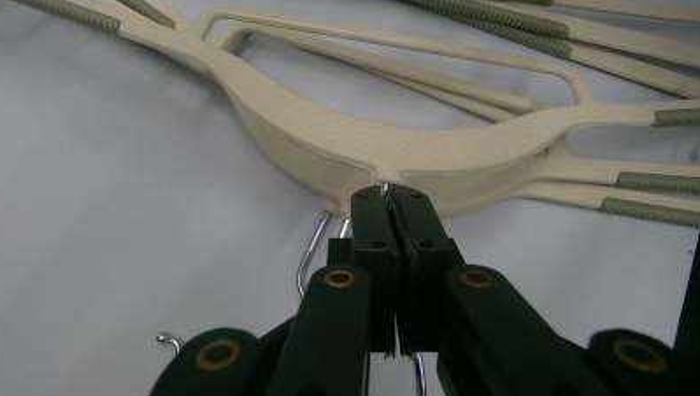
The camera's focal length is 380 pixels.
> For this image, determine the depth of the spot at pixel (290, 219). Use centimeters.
15 cm
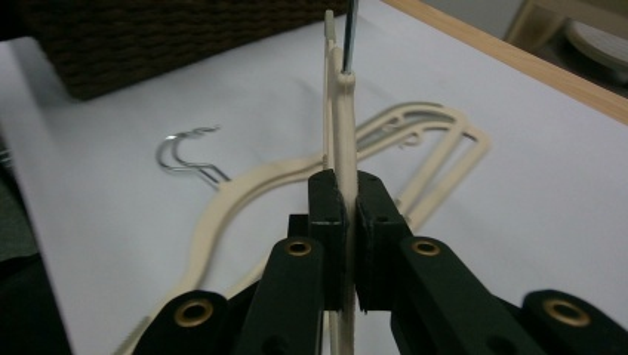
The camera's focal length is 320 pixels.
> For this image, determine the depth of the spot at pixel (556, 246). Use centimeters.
24 cm
